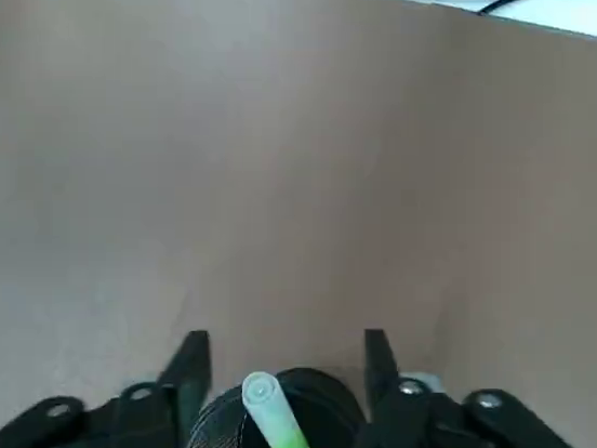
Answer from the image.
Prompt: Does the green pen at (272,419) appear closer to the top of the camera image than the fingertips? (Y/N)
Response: N.

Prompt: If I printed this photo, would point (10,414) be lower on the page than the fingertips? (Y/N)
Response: Y.

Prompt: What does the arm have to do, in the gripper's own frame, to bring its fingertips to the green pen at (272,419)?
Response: 8 mm to the left / 36 mm down / 9 mm forward.

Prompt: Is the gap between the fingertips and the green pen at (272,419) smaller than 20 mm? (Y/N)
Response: N.

